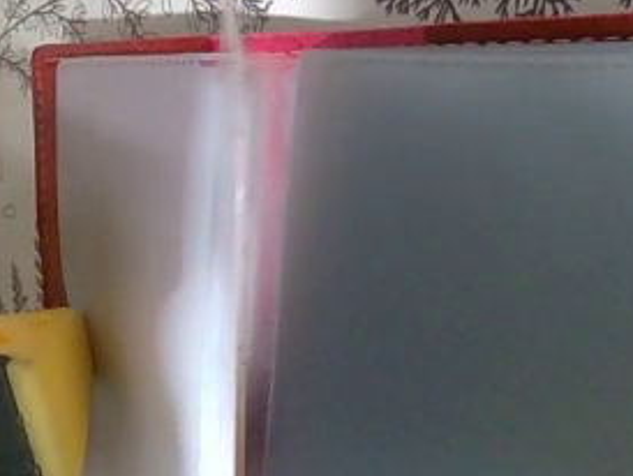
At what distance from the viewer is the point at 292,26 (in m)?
0.140

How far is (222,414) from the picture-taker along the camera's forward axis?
0.150 meters

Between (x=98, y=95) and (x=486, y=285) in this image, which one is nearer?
(x=486, y=285)

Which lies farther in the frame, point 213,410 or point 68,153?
point 68,153

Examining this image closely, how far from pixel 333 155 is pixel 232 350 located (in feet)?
0.136

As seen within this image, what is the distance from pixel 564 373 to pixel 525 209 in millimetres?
18

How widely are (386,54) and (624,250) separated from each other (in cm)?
4.0

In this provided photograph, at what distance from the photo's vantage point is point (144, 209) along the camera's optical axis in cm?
16.3

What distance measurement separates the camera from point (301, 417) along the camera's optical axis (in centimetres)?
13.0

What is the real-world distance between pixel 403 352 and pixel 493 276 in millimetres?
17

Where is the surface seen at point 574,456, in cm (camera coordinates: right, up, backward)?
(2.6, -2.2, -9.7)

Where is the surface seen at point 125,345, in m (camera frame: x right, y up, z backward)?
(-0.036, -0.020, -0.169)

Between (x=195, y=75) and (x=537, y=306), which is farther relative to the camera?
(x=195, y=75)

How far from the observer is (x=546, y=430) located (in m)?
0.099

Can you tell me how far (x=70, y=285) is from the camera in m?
0.183

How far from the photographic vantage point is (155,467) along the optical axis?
16.5 centimetres

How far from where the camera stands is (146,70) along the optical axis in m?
0.159

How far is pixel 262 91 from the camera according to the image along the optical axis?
13.6cm

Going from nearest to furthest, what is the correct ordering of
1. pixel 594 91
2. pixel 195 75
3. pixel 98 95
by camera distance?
pixel 594 91 → pixel 195 75 → pixel 98 95

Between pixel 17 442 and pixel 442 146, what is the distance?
8.4cm

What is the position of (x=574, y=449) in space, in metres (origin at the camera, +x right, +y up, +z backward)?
(0.026, -0.022, -0.097)

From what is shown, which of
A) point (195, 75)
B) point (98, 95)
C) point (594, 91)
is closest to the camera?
point (594, 91)

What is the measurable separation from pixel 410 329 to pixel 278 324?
0.089 ft
